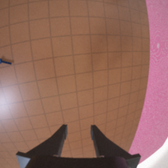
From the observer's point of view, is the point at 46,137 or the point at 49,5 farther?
the point at 46,137

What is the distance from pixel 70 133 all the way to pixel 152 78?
1.749m

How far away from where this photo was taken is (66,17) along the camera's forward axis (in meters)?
0.202

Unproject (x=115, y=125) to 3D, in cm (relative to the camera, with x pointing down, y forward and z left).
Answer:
(15.6, 36.6, -12.0)

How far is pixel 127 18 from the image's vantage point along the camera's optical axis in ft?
0.820

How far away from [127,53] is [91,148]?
1.191 feet

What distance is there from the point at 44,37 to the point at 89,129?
0.969 feet

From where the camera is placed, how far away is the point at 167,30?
1391mm

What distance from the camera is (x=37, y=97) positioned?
0.237 meters

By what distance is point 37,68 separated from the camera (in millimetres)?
217

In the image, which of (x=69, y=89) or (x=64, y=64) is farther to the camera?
(x=69, y=89)

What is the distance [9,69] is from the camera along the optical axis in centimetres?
19.5

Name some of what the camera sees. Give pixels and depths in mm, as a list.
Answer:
- bolt (4, 62): 179 mm

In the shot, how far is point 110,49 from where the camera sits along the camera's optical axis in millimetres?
263

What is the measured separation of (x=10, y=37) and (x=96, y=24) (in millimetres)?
201

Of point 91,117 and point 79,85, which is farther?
point 91,117

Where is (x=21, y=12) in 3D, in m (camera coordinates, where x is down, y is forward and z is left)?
(-0.154, 0.165, 0.132)

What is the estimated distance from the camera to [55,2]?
0.182 m
